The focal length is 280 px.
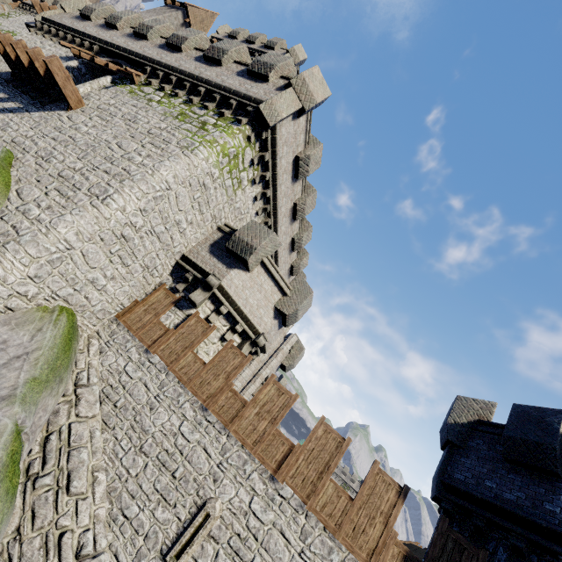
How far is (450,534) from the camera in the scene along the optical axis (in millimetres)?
7367

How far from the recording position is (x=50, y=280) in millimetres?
8375

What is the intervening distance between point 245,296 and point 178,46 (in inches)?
543

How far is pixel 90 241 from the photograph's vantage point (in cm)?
870

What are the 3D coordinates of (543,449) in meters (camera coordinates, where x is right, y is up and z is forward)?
(7.33, -4.71, 7.86)

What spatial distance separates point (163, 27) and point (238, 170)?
1163 cm

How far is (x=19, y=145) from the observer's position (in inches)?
417

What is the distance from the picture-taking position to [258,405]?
9.18 metres

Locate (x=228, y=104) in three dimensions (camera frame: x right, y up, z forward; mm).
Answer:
(-2231, 7519, 12000)

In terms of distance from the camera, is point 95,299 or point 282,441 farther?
point 95,299

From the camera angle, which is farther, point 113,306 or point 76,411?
point 113,306

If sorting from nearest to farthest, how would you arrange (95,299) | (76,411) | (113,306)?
(76,411)
(95,299)
(113,306)

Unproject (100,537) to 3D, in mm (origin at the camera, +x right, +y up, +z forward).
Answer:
(-4668, -6645, 7270)

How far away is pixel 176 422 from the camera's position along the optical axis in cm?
890

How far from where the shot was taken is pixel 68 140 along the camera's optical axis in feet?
35.3

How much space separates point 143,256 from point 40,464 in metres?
6.84

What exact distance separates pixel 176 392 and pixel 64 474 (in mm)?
3431

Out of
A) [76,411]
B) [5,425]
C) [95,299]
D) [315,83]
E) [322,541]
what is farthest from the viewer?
[315,83]

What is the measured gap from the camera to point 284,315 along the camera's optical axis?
1276cm

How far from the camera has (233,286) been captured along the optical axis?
11828 mm

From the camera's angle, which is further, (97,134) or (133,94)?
(133,94)

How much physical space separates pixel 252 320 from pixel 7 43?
16572mm

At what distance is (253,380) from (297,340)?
4.50 m
